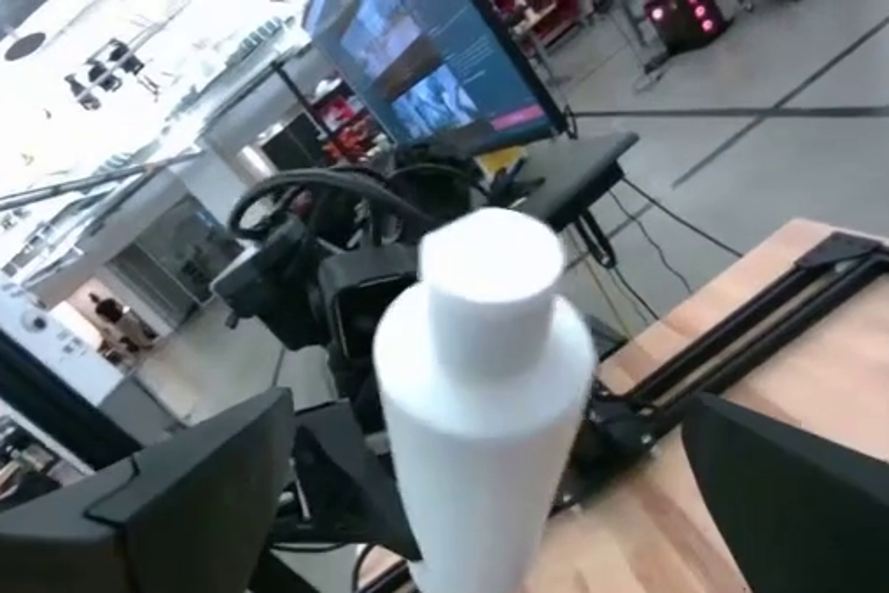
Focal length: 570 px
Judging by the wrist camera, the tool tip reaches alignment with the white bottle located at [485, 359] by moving up.
